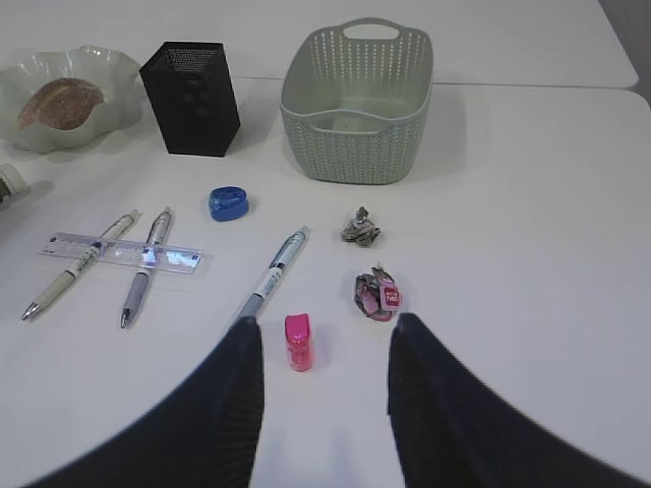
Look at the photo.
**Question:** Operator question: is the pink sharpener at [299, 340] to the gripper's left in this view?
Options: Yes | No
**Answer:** Yes

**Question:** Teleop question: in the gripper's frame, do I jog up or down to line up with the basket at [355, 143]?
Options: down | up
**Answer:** down

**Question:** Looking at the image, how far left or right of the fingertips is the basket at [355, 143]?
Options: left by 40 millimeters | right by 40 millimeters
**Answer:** right by 40 millimeters

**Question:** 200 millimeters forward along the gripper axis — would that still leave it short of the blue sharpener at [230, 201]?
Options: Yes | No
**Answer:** Yes

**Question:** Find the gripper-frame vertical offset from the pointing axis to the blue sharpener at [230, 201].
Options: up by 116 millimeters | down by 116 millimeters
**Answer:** down by 116 millimeters

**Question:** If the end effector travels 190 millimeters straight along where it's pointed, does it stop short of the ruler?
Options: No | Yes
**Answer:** Yes

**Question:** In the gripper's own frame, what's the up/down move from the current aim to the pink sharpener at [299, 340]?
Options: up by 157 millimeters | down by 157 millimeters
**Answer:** down by 157 millimeters

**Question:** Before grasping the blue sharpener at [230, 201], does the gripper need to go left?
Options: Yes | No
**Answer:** Yes

